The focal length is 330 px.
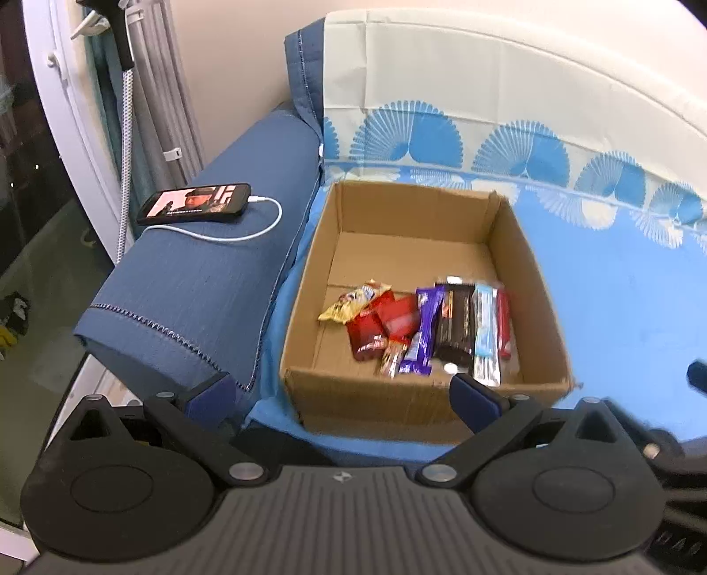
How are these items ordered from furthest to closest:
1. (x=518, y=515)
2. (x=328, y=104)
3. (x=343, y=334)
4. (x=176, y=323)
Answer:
(x=328, y=104) > (x=343, y=334) > (x=176, y=323) > (x=518, y=515)

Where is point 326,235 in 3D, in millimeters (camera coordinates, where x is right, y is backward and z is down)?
(-26, -464, -87)

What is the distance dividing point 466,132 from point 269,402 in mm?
701

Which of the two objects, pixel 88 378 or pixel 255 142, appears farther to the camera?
pixel 88 378

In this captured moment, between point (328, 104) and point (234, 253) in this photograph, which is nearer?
point (234, 253)

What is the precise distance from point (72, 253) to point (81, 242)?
0.053 meters

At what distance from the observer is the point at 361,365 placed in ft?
1.299

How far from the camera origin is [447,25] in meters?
0.520

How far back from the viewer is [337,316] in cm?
39.6

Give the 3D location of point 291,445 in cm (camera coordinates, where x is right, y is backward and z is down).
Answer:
(-6.2, -35.2, 17.3)

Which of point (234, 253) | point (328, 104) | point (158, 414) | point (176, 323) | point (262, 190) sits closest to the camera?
point (158, 414)

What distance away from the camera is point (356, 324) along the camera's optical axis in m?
0.424

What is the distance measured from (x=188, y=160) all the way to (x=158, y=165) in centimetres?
20.8

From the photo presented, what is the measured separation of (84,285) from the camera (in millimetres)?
930

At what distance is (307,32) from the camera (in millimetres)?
572

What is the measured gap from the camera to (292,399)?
309mm

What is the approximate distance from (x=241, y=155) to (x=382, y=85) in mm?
363

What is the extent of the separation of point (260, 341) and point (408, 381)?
0.217 m

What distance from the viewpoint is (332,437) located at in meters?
0.361

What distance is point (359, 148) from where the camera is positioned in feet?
2.391

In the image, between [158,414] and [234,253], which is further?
[234,253]

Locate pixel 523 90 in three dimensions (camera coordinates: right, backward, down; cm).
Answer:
(41.8, -57.1, -48.2)

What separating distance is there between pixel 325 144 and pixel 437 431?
653 millimetres
